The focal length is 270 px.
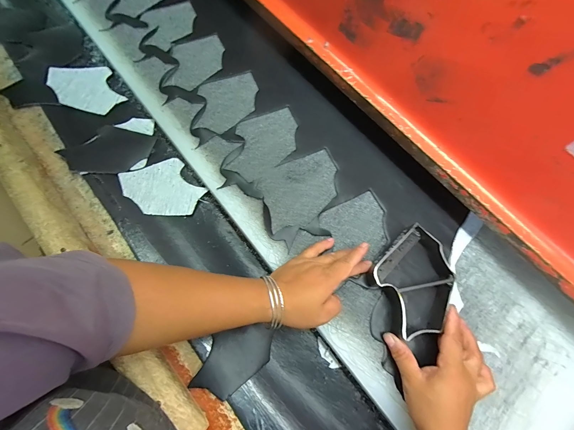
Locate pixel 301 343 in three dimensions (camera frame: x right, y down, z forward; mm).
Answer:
(21, 187, 386)

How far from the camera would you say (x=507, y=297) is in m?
0.39

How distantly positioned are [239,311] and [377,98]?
35.0cm

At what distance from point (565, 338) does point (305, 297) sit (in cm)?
38.3

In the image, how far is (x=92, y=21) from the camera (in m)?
0.50

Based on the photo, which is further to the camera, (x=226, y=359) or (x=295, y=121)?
(x=295, y=121)

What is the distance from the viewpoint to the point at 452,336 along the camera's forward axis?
12.62 inches

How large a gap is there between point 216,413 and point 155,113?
0.46m

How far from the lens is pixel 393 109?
390 millimetres

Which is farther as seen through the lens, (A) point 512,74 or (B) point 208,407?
(B) point 208,407

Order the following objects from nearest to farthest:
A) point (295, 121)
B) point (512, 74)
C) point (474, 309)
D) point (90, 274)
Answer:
point (90, 274) → point (512, 74) → point (474, 309) → point (295, 121)

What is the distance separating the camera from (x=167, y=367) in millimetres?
336

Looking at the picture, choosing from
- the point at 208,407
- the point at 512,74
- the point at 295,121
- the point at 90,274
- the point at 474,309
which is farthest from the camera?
the point at 295,121

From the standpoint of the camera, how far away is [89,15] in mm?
503

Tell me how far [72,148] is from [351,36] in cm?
45.8

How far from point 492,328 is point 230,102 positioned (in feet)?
1.75

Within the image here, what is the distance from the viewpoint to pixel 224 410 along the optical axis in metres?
0.34

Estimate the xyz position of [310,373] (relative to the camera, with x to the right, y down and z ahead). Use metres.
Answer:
(0.032, 0.223, 0.373)

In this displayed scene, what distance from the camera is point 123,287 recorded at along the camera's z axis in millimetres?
224

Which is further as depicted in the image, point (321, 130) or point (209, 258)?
point (321, 130)

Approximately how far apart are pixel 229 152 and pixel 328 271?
0.25 meters

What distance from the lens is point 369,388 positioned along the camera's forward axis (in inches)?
13.37

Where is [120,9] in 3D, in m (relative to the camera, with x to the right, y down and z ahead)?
(-0.315, -0.390, 0.503)
